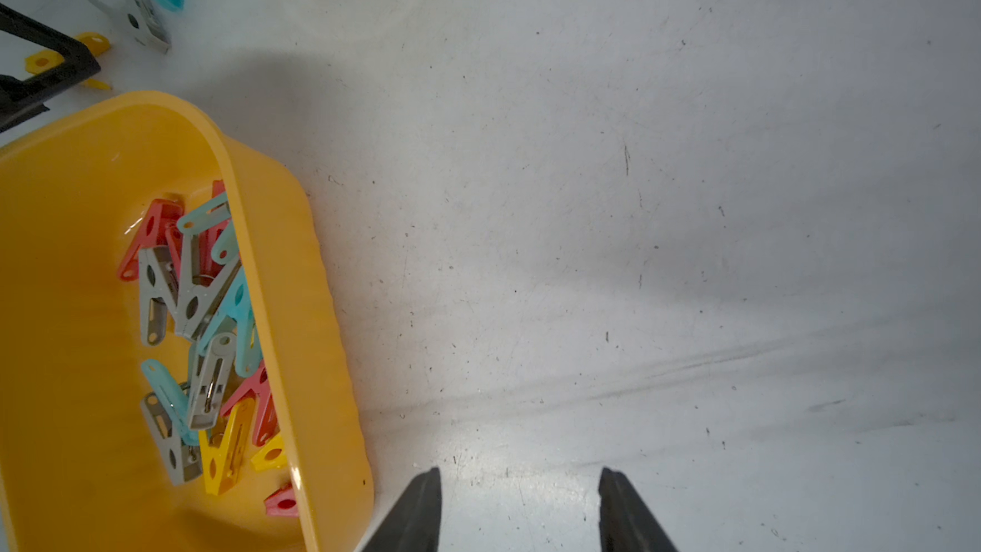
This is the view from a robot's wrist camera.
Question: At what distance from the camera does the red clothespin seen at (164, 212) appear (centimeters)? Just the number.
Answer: 22.5

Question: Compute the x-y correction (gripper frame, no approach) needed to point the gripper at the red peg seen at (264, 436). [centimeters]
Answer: 15.3 to the left; 8.7 down

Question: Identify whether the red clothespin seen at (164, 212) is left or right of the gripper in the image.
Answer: left

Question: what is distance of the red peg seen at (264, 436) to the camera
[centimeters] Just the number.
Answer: 22.0

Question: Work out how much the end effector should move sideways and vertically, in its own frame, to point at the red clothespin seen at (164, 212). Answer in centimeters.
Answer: 21.8 to the left; 2.2 up

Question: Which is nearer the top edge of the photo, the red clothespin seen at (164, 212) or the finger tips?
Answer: the red clothespin seen at (164, 212)

